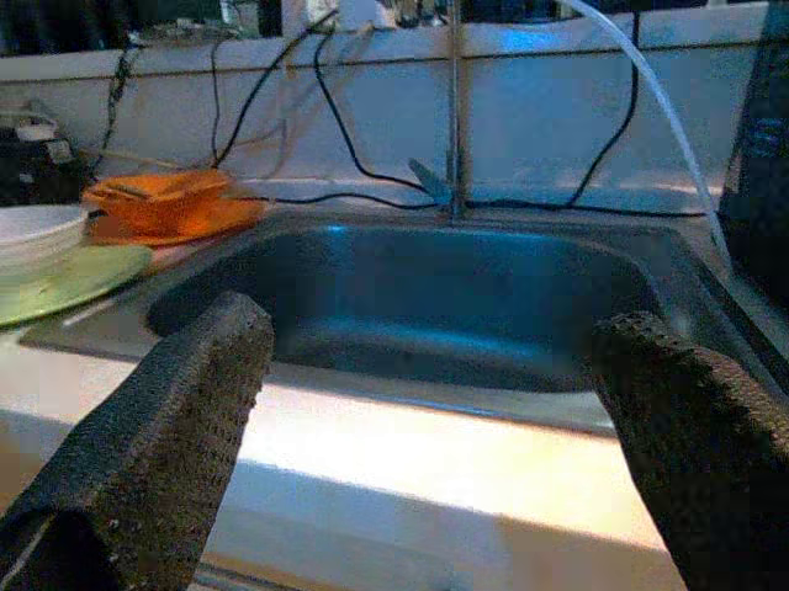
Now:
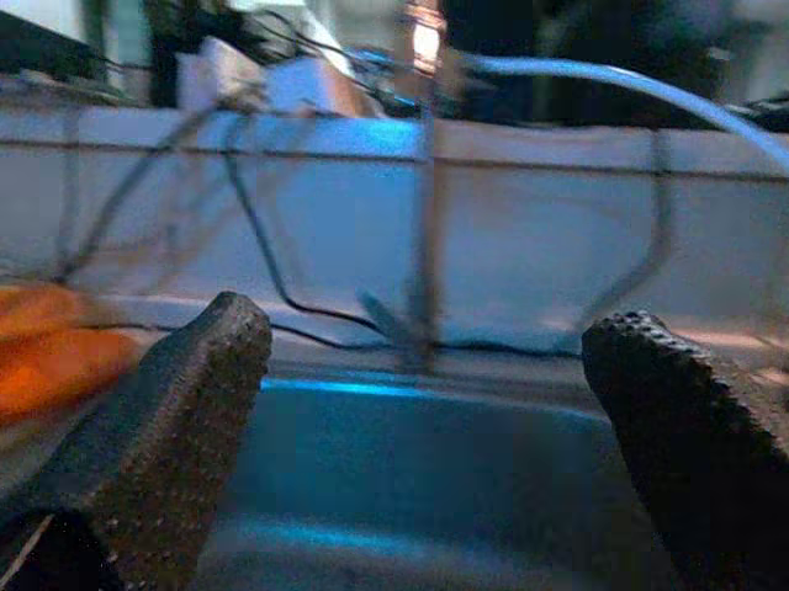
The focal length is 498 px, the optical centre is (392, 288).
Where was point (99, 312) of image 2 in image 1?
[238, 190]
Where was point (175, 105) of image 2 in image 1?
[280, 33]
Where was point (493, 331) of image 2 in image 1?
[513, 190]
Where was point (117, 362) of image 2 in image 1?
[254, 212]
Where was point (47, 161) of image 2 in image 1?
[200, 84]
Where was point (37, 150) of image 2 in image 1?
[194, 76]
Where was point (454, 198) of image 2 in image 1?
[477, 86]
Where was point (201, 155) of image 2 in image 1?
[299, 69]
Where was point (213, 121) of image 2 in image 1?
[306, 42]
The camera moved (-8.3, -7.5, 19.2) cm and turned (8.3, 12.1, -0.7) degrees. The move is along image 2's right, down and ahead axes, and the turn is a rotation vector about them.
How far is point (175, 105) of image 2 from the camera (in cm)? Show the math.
Same point in image 1: (280, 33)
Lens distortion: small
With the camera's turn undone = (280, 33) rotated by (-8.3, -12.1, 0.7) degrees = (176, 102)
Disparity in y = 102 - 105 = -3 px, too small to triangulate
Estimated depth ~ 52.6 cm
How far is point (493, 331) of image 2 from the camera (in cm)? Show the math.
Same point in image 1: (513, 190)
Lens distortion: small
With the camera's turn undone = (513, 190) rotated by (-8.3, -12.1, 0.7) degrees = (405, 266)
Disparity in x = 405 - 493 = -88 px
Pixels from centre = 405 - 392 = 13 px
Depth = (focal length * move right - pixels from centre * move ahead) / disparity = (498 * (-8.3) - 13 * 19.2) / (-88) = (-4133.4 - 249.6) / (-88) = -4383 / (-88) = 49.8 cm
